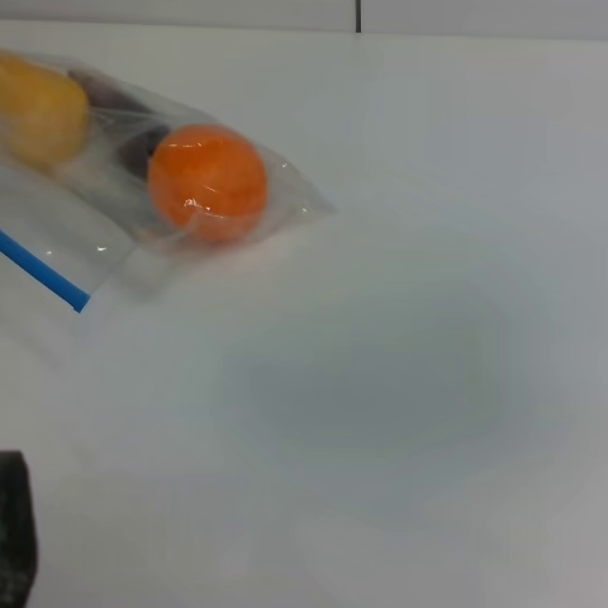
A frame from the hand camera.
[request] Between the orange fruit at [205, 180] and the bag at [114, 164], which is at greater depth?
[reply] The bag
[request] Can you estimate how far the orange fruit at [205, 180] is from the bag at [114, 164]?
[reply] 11.7 centimetres
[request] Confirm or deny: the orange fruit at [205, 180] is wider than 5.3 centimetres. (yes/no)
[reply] Yes
